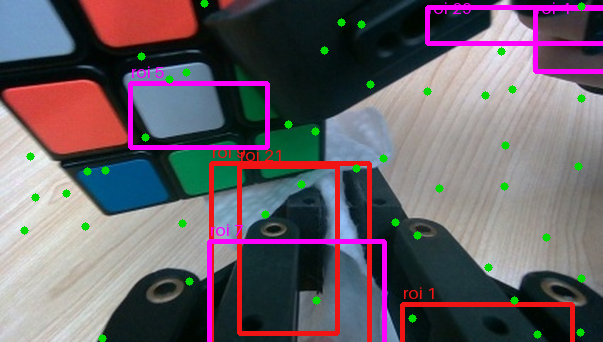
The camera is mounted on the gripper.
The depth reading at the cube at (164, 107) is 1.9 inches.
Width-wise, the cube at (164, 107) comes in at 0.5 inches.
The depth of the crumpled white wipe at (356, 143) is 4.5 inches.
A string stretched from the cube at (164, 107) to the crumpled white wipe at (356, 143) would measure 3.1 inches.
